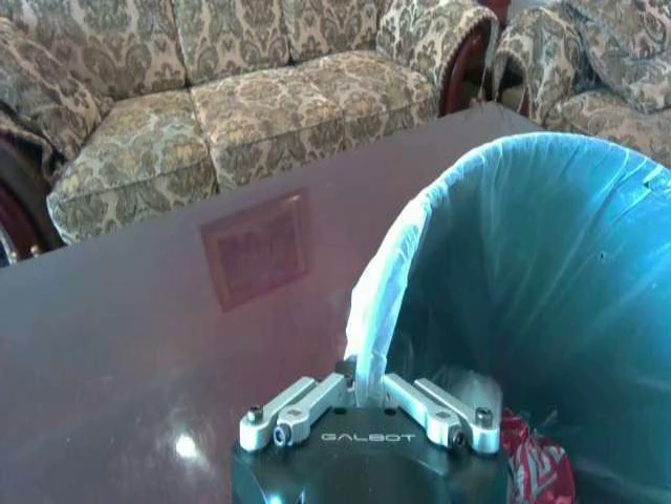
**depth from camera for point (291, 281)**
72.5cm

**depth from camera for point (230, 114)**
136.8cm

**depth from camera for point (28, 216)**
110.2cm

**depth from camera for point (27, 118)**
109.7cm

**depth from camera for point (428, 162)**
104.3cm

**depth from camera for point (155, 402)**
55.1cm

